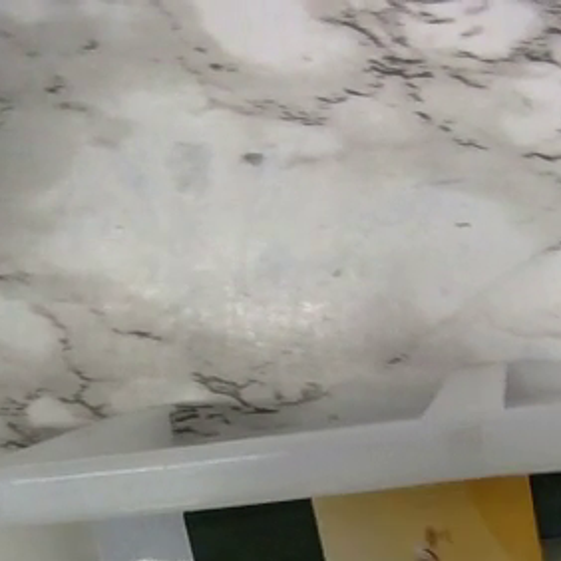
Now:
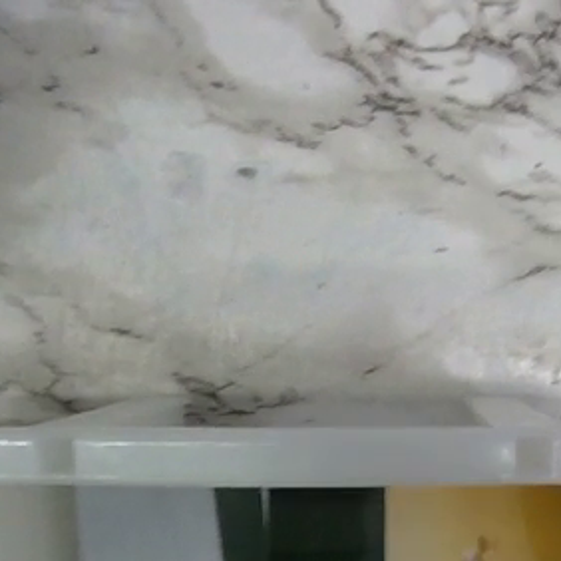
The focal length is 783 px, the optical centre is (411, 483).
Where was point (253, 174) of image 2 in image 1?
[260, 159]
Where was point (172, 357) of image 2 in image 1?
[192, 357]
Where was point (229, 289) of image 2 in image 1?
[244, 283]
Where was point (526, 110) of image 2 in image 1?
[550, 57]
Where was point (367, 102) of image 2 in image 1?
[373, 68]
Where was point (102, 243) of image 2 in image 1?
[116, 245]
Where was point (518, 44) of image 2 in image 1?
out of view
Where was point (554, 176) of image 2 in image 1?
out of view
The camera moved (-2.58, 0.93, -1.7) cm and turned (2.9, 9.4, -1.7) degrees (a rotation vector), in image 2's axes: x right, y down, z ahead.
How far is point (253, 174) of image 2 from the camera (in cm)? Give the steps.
In image 1: (260, 159)
Lens distortion: small
Without the rotation = (260, 159) rotated by (-2.9, -9.4, 1.7) degrees = (135, 185)
Parallax in x = 135 - 253 = -118 px
Pixels from centre = 135 - 411 = -276 px
Depth = (focal length * move right - pixels from centre * move ahead) / parallax = (783 * (-2.58) - (-276) * (-1.7)) / (-118) = (-2020.14 - 469.2) / (-118) = -2489.34 / (-118) = 21.1 cm
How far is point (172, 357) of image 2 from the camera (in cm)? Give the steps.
In image 1: (192, 357)
Lens distortion: small
Without the rotation = (192, 357) rotated by (-2.9, -9.4, 1.7) degrees = (51, 382)
Parallax in x = 51 - 172 = -121 px
Pixels from centre = 51 - 411 = -360 px
Depth = (focal length * move right - pixels from centre * move ahead) / parallax = (783 * (-2.58) - (-360) * (-1.7)) / (-121) = (-2020.14 - 612) / (-121) = -2632.14 / (-121) = 21.8 cm
